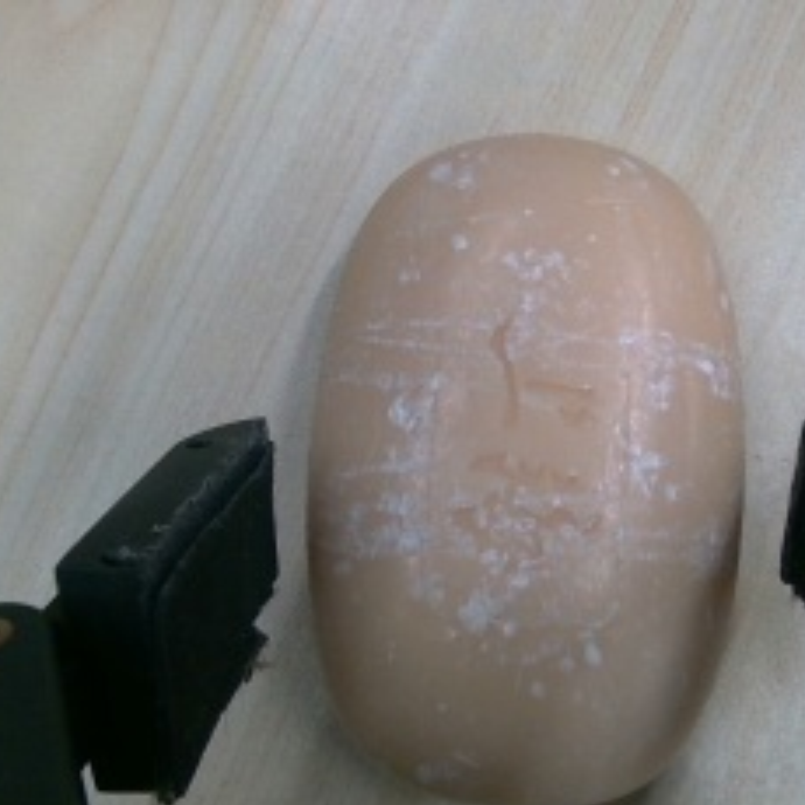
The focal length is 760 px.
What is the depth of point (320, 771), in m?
0.12
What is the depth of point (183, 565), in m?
0.07
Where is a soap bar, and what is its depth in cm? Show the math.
Pixel: (523, 502)
Opposite edges: (313, 472), (740, 472)
Size in the image = 740 - 313 = 427 px
Physical size ≈ 5.6 cm
Distance = focal length × physical size / size in the image = 760 × 5.6 / 427 = 10.0 cm
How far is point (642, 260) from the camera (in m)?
0.10
